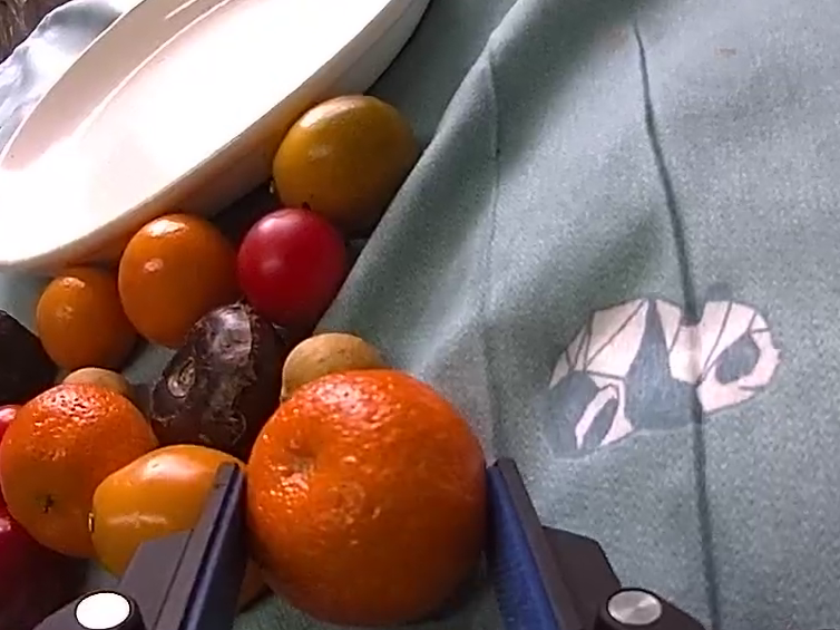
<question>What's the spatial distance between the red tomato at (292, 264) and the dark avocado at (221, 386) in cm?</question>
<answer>The red tomato at (292, 264) and the dark avocado at (221, 386) sit about 4 centimetres from each other.</answer>
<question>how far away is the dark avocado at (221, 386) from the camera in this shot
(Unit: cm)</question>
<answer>The estimated depth of the dark avocado at (221, 386) from the camera is 16 centimetres.</answer>
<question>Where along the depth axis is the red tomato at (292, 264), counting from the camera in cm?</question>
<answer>The camera is separated from the red tomato at (292, 264) by 17 centimetres.</answer>
